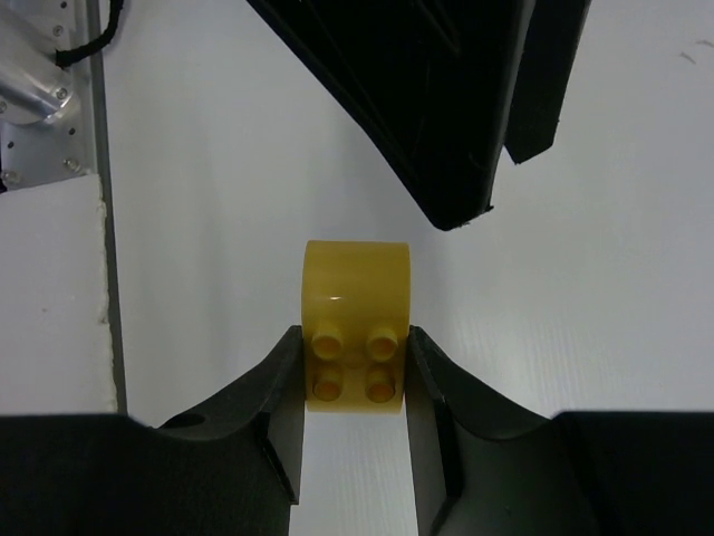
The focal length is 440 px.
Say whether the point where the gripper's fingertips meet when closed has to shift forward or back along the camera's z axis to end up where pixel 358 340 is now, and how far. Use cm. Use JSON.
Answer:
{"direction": "back", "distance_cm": 2.2}

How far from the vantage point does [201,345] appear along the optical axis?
0.348m

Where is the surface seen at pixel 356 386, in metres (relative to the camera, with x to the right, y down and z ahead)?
(-0.003, 0.034, 0.131)

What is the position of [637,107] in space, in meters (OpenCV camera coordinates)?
(0.199, -0.121, 0.318)

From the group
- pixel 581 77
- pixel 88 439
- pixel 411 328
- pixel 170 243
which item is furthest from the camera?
pixel 170 243

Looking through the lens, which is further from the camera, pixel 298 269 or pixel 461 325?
pixel 298 269

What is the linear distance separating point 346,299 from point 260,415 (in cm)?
5.2

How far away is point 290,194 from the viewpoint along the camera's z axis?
0.349m

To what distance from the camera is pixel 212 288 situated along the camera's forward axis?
35.2 centimetres

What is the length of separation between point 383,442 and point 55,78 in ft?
1.318

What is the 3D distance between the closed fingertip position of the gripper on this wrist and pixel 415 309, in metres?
0.182

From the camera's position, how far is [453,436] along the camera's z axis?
0.235 ft

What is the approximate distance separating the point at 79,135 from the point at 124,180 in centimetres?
5.5

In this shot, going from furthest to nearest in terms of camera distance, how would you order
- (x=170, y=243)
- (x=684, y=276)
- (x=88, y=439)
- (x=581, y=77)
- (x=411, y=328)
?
(x=170, y=243) → (x=581, y=77) → (x=684, y=276) → (x=411, y=328) → (x=88, y=439)

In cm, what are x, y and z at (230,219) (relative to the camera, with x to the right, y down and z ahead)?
(-10.9, -4.4, 35.5)

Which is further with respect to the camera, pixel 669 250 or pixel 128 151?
pixel 128 151

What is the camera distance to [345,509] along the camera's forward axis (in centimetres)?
32.0

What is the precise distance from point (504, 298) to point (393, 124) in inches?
9.80

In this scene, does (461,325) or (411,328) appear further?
(461,325)

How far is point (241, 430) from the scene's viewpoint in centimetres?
6.6

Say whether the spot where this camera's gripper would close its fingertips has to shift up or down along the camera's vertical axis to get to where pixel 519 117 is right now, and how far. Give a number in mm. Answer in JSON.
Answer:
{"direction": "up", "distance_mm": 72}

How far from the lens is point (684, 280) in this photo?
0.990 ft

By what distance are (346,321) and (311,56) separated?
0.226 ft

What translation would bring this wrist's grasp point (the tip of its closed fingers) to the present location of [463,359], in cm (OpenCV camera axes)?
(7.3, 4.0, 16.7)

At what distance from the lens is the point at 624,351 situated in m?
0.303

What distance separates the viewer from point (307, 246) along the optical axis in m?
0.132

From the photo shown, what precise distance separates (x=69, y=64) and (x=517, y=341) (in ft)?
1.436
